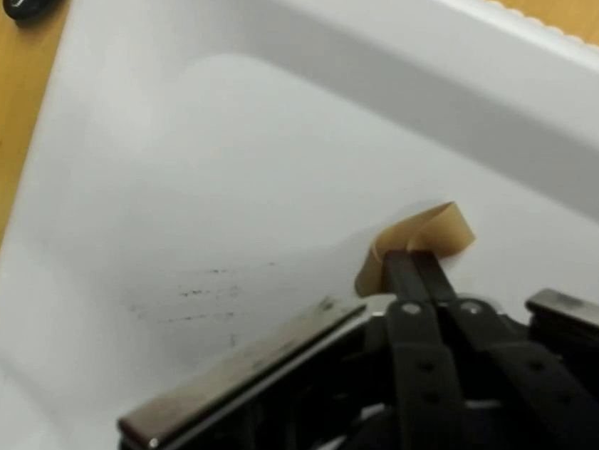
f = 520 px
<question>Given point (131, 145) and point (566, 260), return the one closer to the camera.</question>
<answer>Point (566, 260).</answer>
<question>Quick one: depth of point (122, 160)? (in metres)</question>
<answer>0.194 metres.</answer>
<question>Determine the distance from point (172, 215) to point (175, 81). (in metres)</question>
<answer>0.047 metres.</answer>
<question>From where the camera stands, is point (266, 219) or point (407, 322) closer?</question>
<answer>Point (407, 322).</answer>
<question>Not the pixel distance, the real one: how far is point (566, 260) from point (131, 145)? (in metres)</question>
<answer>0.152 metres.</answer>
